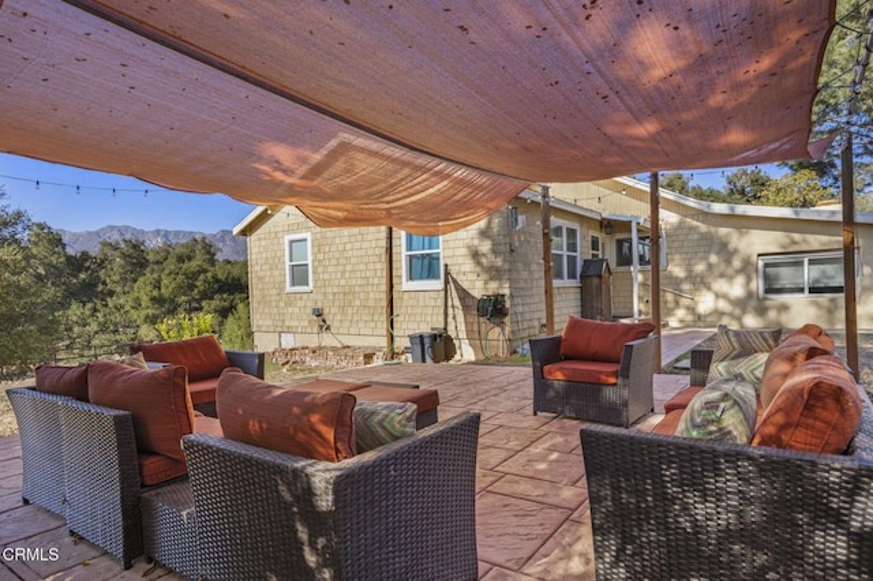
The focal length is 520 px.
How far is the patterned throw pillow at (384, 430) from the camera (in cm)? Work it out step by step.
Edges: (353, 427), (416, 427)
Actual size ≈ 23.7 cm
Size in the image = 416 - 353 = 63 px
Distance from the camera = focal length * actual size / size in the image = 520 * 23.7 / 63 = 195.6 cm
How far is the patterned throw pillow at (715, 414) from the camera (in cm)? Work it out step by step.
Edges: (680, 417), (756, 417)
Actual size ≈ 27.0 cm
Size in the image = 756 - 680 = 76 px
Distance from the camera = focal length * actual size / size in the image = 520 * 27.0 / 76 = 184.7 cm
